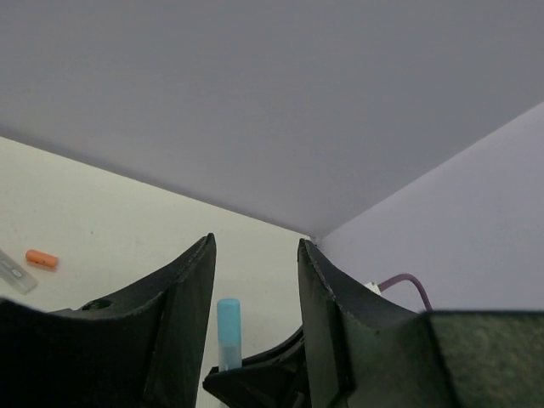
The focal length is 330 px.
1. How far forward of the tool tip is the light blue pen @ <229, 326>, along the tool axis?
approx. 36 mm
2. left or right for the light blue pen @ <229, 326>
left
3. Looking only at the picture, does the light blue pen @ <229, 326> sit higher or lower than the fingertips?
lower
